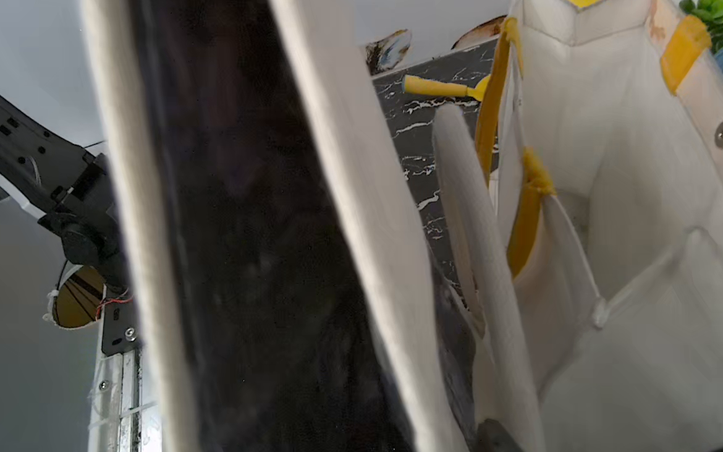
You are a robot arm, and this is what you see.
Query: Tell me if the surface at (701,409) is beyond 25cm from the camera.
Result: No.
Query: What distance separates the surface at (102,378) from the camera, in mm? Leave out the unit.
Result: 438
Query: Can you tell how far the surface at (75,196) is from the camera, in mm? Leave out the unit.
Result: 397
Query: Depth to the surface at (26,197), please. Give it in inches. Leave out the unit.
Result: 15
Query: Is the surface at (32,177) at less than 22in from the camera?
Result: Yes.
